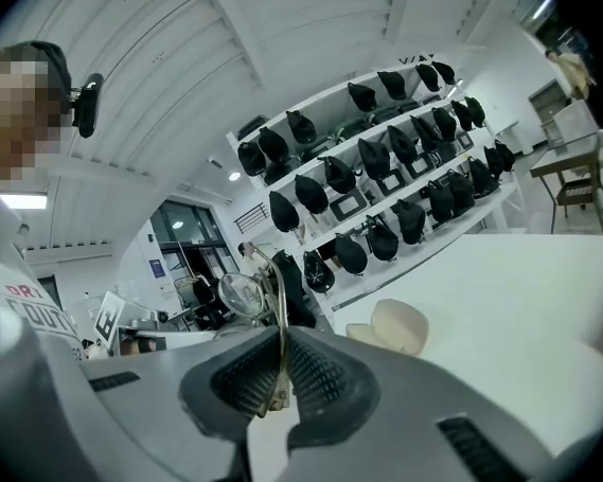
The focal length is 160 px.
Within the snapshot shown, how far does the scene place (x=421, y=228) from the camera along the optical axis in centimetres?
78.0

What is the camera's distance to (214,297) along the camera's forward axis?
3.372 m

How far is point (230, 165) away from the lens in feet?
15.713

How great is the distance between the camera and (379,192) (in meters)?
0.990

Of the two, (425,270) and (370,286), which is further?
(370,286)

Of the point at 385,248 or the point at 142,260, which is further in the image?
the point at 142,260

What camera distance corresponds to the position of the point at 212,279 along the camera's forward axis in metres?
4.164

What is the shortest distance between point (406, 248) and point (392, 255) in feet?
0.830

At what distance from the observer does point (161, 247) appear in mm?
3254

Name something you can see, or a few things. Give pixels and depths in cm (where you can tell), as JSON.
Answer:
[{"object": "case", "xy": [398, 324], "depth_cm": 28.6}, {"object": "glasses", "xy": [240, 297]}]

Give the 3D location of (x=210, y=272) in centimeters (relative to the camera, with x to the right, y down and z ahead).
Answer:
(-286.2, 100.4, 451.9)

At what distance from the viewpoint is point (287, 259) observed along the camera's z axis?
145.2 centimetres

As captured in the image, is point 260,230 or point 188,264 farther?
point 260,230

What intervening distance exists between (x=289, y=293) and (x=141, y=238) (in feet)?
12.140

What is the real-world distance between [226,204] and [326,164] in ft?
21.582

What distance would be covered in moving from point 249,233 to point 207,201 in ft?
6.966

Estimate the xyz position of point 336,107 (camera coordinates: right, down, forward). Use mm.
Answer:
(287, -1023, 1027)

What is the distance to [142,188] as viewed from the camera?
1.412m
